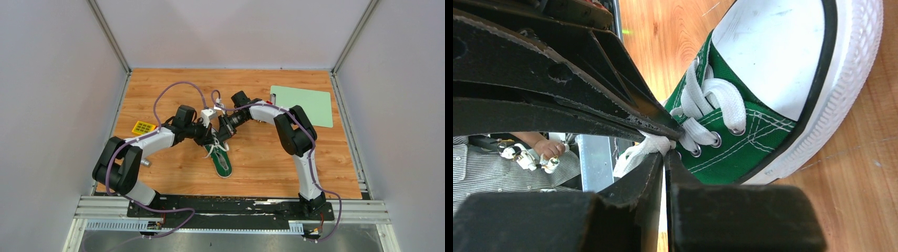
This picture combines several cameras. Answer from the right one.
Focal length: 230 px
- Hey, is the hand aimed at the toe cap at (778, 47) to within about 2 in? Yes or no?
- no
